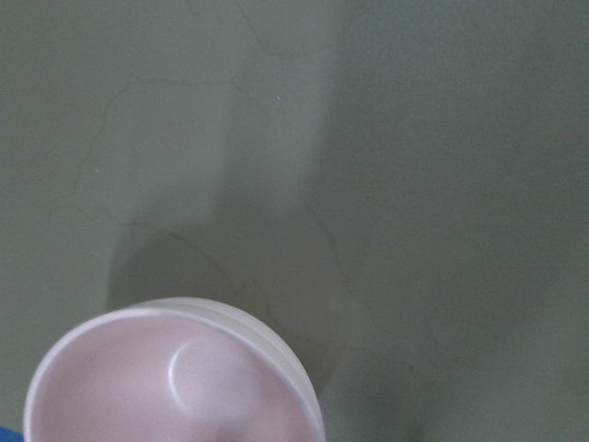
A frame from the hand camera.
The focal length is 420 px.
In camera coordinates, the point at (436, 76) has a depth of 7.4 inches.
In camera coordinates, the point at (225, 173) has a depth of 8.3 inches.
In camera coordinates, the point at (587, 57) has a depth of 7.0 inches.
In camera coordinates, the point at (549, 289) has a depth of 7.6 inches.
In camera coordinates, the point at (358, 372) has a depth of 8.3 inches.
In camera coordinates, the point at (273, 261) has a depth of 8.3 inches.
